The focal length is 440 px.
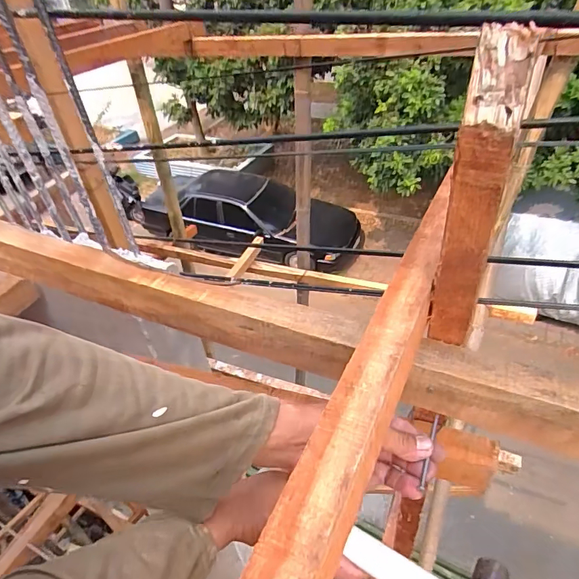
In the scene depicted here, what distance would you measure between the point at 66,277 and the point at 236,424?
351 millimetres

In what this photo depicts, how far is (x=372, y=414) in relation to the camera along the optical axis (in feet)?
0.925

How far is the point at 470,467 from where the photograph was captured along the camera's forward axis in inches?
18.57

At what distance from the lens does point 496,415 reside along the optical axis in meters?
0.390

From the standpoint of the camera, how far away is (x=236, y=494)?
37.4 cm

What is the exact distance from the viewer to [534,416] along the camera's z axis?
1.223 feet

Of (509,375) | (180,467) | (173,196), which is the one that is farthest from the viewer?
(173,196)

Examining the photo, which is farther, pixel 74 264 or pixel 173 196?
pixel 173 196

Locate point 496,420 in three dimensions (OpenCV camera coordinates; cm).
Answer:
(18.8, 11.9, 39.3)

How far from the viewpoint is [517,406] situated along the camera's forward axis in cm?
37.3

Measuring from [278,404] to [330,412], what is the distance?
0.078m

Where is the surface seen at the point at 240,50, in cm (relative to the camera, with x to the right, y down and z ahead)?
(-19.6, -96.0, 179.1)

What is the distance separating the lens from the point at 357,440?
0.270 metres

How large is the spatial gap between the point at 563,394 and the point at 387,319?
0.539 ft

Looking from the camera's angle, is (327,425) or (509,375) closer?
(327,425)

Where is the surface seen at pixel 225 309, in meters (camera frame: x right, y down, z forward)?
(-0.067, 0.022, 0.458)

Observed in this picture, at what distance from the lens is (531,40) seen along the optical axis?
282 millimetres

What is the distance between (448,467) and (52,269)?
1.753 ft

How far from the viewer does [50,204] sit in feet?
2.403

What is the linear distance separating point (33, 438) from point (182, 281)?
254 millimetres

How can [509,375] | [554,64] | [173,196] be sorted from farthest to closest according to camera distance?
[173,196]
[554,64]
[509,375]

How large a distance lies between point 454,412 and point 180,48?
77.89 inches
